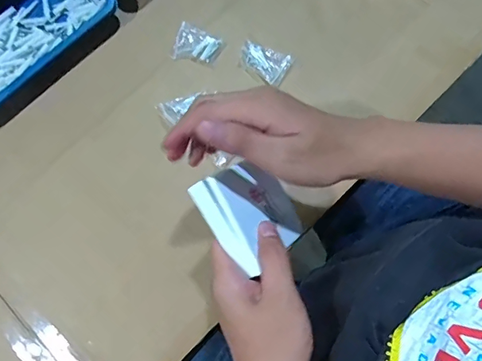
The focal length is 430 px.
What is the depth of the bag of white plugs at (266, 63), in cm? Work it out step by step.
Edges: (241, 48), (291, 66)
Real span ≈ 6.4 cm
Span in the image = √((291 − 241)² + (66 − 48)²) = 53 px
Distance from the camera = focal length × real span ÷ span in the image = 430 × 6.4 ÷ 53 = 51.9 cm
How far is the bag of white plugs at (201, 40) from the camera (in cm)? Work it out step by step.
Edges: (175, 36), (217, 56)
Real span ≈ 5.7 cm
Span in the image = √((217 − 175)² + (56 − 36)²) = 47 px
Distance from the camera = focal length × real span ÷ span in the image = 430 × 5.7 ÷ 47 = 52.1 cm
